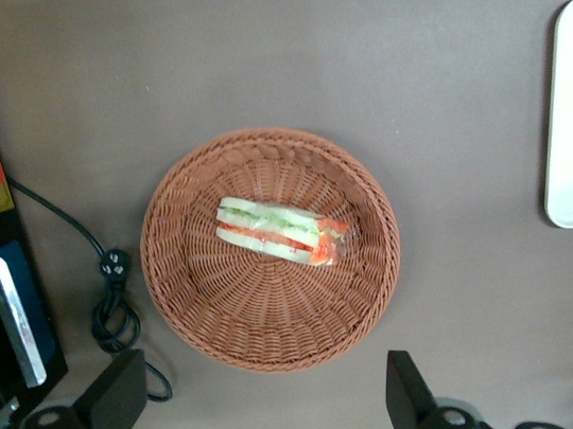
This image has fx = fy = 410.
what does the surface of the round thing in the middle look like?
it has a woven wicker texture with strands spreading out from the center.
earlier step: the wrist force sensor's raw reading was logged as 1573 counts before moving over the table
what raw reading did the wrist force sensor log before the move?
1573 counts
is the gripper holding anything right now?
no, nothing
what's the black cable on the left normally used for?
carrying power or signals
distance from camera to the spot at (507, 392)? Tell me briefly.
566 mm, roughly.
